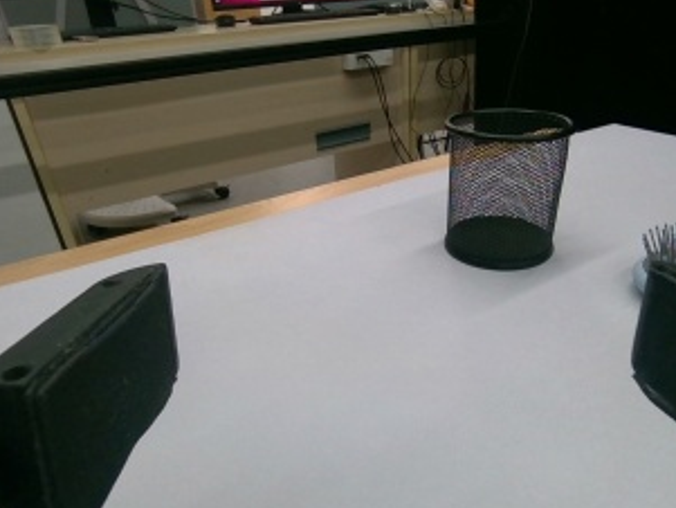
[request] Tell me if the spot at pixel (x=241, y=187) is nearer to the camera than 4 meters.
A: No
B: Yes
[reply] B: Yes
[request] Tell me if the spot at pixel (x=286, y=156) is nearer to the camera than 2 meters.
A: Yes
B: No
[reply] A: Yes
[request] Tell me if the spot at pixel (x=185, y=180) is nearer to the camera than 0.7 meters.
A: Yes
B: No
[reply] B: No
[request] Tell me if the spot at pixel (x=241, y=439) is nearer to the camera than 0.1 meters.
A: No
B: Yes
[reply] A: No
[request] Tell me if the spot at pixel (x=490, y=291) is nearer to the camera than 0.2 meters.
A: Yes
B: No
[reply] B: No
[request] Tell me if the spot at pixel (x=663, y=387) is nearer to the camera than 0.2 meters.
A: No
B: Yes
[reply] B: Yes
